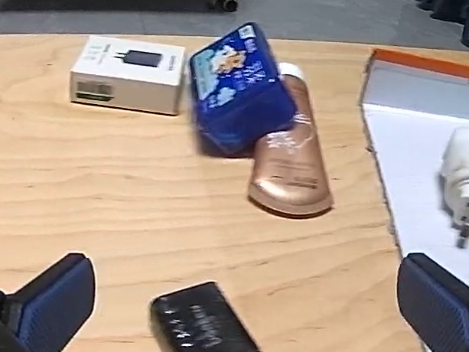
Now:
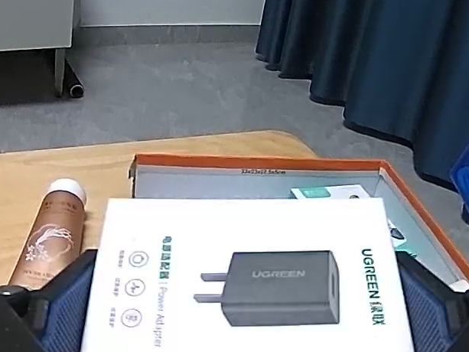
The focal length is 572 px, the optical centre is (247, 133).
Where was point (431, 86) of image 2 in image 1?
out of view
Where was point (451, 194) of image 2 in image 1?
out of view
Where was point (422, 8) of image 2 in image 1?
out of view
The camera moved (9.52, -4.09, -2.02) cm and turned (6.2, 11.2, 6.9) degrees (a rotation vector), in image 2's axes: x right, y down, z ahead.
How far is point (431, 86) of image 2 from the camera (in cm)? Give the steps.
Same point in image 1: out of view, so can't triangulate
Depth by eye ≈ 140.0 cm
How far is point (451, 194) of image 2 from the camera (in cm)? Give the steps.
Same point in image 1: out of view, so can't triangulate
Depth by eye ≈ 133.3 cm
